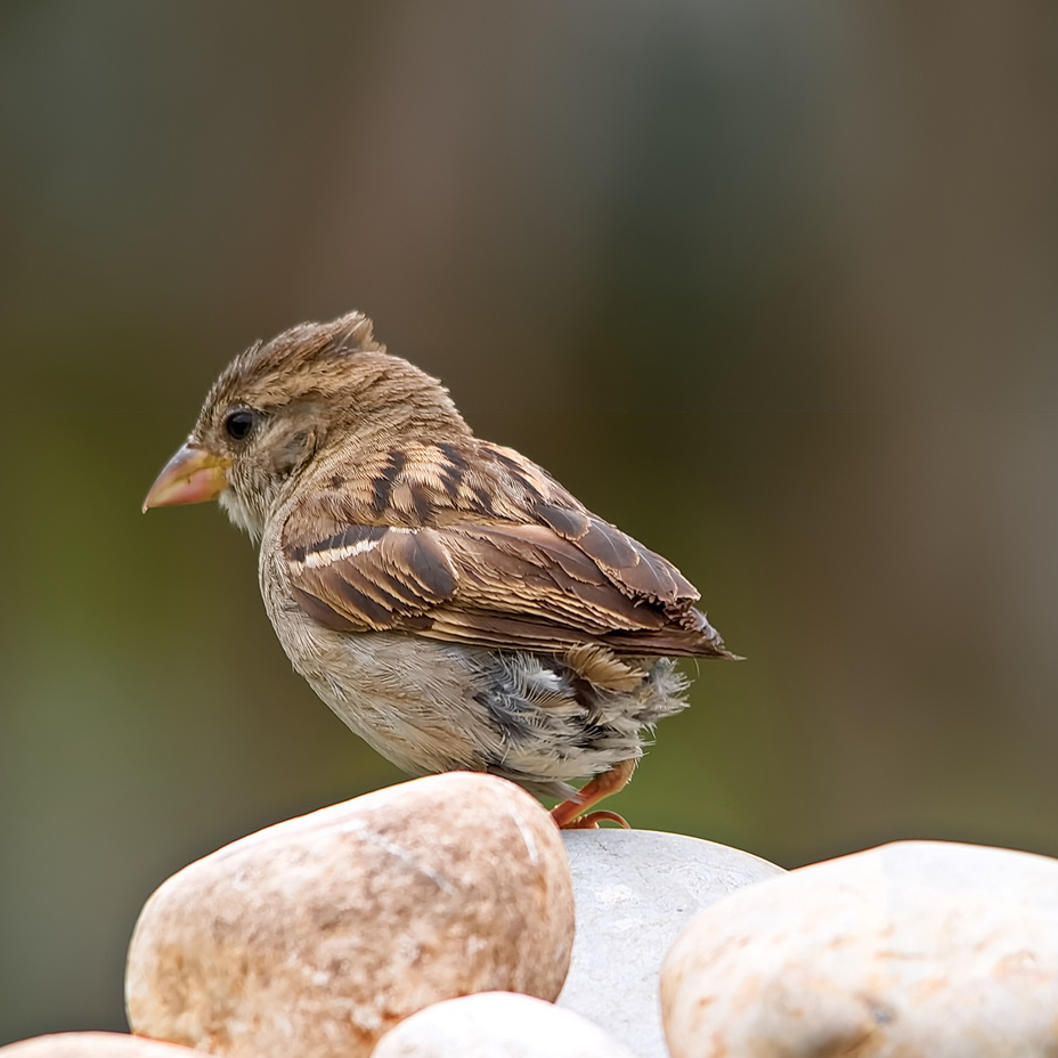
1. The speckled stone at x=353, y=928 closer than 20 centimetres to the lens? (Y/N)
N
2. How far back from the lens is the pile of stones at x=603, y=1043? Answer in a sentence.
The distance between the lens and the pile of stones at x=603, y=1043 is 27.2 centimetres.
3. Estimate the distance from the camera to point x=260, y=862. Answer in a sentence.
From where the picture was taken, point x=260, y=862 is about 29.1 centimetres away.
4. Say the depth of point x=536, y=944. Answer in a sentence.
From the lens, point x=536, y=944 is about 29.5 centimetres away.
5. If I'm looking through this camera, how far away is point x=399, y=579? Answer in a sentence.
The depth of point x=399, y=579 is 38.5 centimetres.
6. Work out how far point x=195, y=967 is from the camera's viewpoint. Answer in a sentence.
Relative to the camera, point x=195, y=967 sits at a depth of 28.9 centimetres.
7. Distance of the pile of stones at x=603, y=1043 relative to the speckled stone at x=353, y=928? Answer in a sentence.
The real-world distance between the speckled stone at x=353, y=928 and the pile of stones at x=603, y=1043 is approximately 3.2 centimetres.
